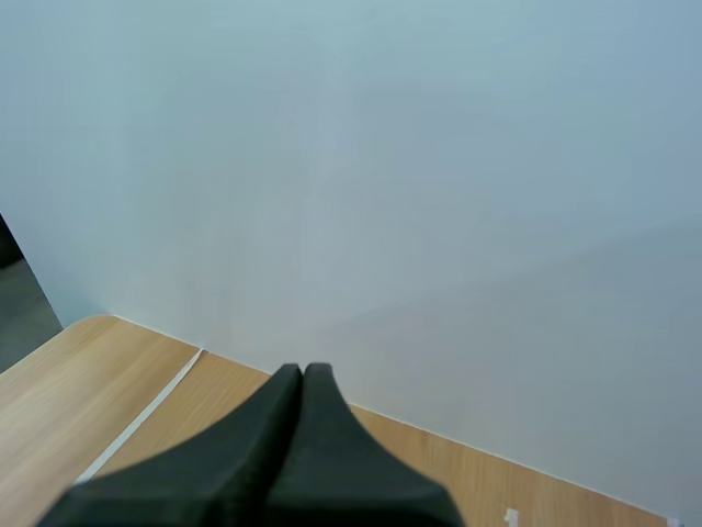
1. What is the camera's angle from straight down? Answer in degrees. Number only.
56
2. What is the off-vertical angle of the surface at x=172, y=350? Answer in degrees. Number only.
90
